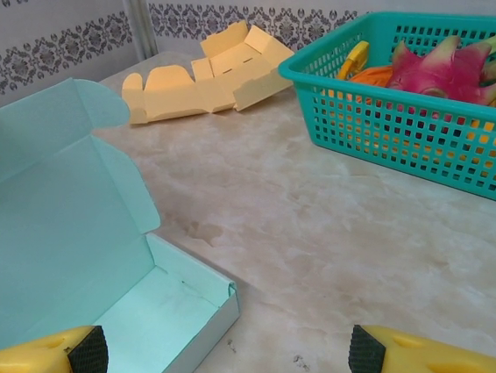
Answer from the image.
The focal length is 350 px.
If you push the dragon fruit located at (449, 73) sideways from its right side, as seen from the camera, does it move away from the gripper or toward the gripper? Toward the gripper
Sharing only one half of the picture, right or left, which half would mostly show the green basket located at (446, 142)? Right
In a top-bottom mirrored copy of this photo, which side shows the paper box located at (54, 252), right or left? Left
